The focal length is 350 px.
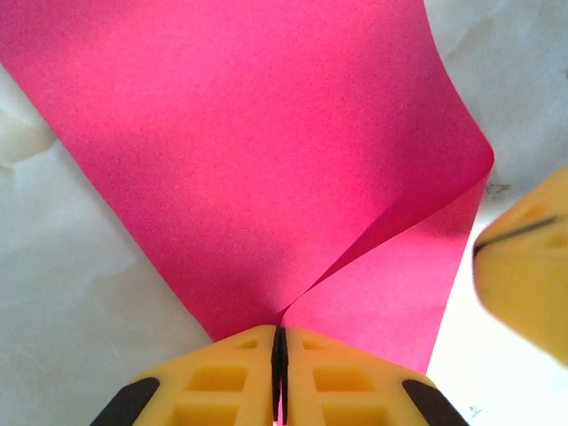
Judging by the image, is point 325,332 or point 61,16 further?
point 325,332

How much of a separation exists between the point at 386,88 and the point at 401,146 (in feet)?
0.054

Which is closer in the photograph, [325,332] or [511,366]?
[325,332]

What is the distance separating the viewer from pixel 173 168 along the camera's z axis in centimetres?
7.9

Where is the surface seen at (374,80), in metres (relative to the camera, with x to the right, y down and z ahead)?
(0.026, -0.036, 0.093)

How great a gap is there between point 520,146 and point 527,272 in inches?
2.73

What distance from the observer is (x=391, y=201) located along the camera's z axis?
0.100 metres

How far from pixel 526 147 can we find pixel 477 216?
0.099 ft

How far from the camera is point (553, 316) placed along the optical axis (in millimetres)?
63

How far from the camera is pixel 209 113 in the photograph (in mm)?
80

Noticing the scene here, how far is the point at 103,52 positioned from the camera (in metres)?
0.071

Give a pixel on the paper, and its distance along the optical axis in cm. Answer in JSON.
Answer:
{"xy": [266, 159], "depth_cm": 8.6}

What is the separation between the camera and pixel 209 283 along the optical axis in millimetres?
86

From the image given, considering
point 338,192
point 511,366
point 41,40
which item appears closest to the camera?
point 41,40

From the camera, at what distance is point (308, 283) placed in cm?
9.5

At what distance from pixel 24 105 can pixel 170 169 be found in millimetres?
30

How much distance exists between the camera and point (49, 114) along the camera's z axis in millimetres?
69

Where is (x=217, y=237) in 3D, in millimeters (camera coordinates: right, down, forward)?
(-15, 5, 85)
